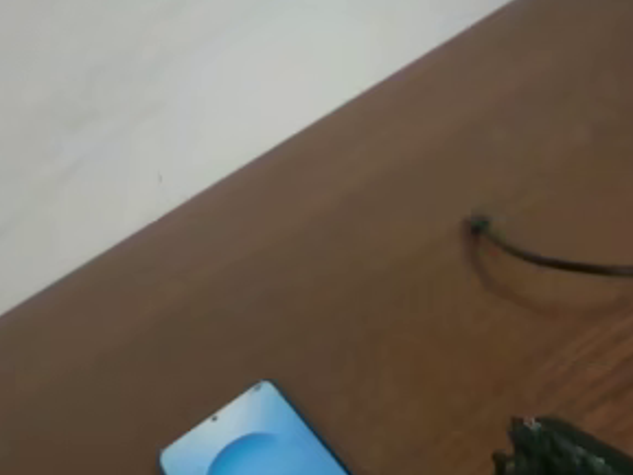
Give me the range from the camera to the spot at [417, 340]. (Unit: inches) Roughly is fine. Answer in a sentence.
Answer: It's roughly 15 inches from the lens.
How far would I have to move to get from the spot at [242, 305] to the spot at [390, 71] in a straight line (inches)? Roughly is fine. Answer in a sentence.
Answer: It comes to 13 inches.
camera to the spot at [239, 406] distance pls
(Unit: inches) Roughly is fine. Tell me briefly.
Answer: Maybe 15 inches.
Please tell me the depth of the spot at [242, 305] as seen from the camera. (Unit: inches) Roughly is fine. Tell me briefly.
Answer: 19 inches from the camera.
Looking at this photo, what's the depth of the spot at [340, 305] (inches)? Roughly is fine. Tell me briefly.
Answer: About 17 inches from the camera.
